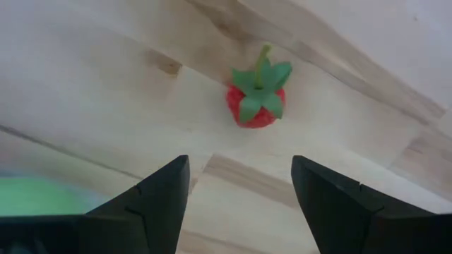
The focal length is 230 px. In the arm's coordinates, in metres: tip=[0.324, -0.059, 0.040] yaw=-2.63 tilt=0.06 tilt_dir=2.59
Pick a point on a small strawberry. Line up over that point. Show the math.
Small strawberry: at (255, 96)
Spot straight below the gripper: (239, 125)
Offset right in the image ≈ 0.005 m
Offset up in the image ≈ 0.027 m
Image right, in the arm's axes = (cos(yaw), sin(yaw)) = (cos(-2.63), sin(-2.63)) = (-0.872, -0.490)
Image up, in the arm's axes = (-sin(yaw), cos(yaw)) = (0.490, -0.872)
Move = offset right * image right + offset up * image up = 0.005 * (-0.872, -0.490) + 0.027 * (0.490, -0.872) = (0.009, -0.026) m
Goal = tip + move = (0.324, -0.059) + (0.009, -0.026) = (0.333, -0.085) m
Distance to move = sqrt(0.009^2 + (-0.026)^2) = 0.028 m
Lined up already (within 0.02 m)? 0.028 >= 0.02, so no
